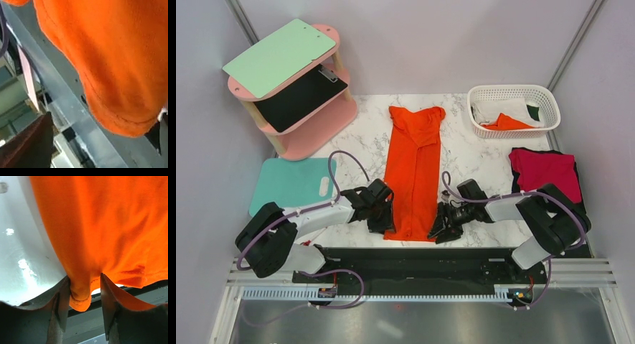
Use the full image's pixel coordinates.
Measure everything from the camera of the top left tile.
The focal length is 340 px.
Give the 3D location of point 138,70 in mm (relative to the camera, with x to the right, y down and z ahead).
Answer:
(17, -4, 107)

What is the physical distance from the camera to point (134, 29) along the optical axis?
0.096m

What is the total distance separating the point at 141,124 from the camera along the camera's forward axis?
0.448 feet

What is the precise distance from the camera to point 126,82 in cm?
12.5

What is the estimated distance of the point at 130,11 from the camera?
0.091 m

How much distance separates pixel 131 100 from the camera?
0.129 m

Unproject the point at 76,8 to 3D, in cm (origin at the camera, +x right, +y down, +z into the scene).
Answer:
(-0.3, -2.8, 12.6)

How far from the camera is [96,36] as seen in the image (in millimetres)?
124

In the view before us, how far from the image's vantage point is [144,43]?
98 millimetres

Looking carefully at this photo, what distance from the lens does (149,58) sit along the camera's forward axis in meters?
0.102

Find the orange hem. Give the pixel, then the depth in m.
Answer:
(122,118), 0.139 m
